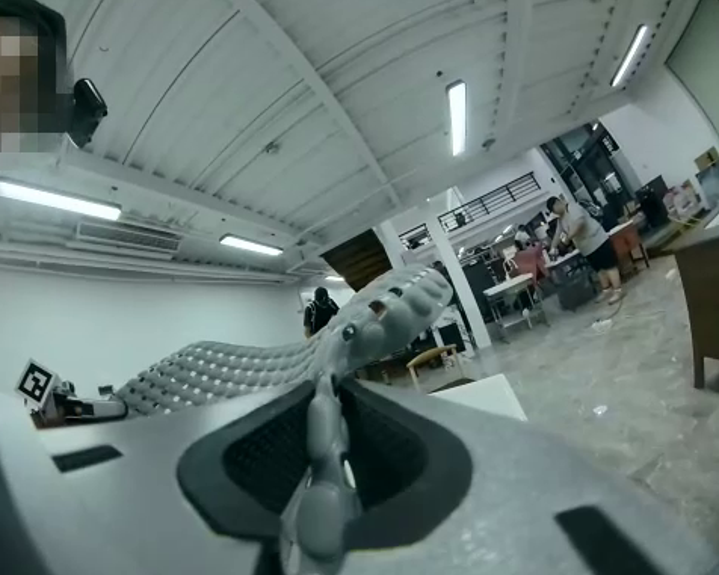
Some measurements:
Q: How far does the camera sit from the spot at pixel x=243, y=231 in m?
A: around 3.12 m
Q: What distance separates the spot at pixel x=233, y=341 from the camera in m?
A: around 3.57 m
Q: Give me the depth of the spot at pixel x=293, y=175. Answer in m.
A: around 2.42 m
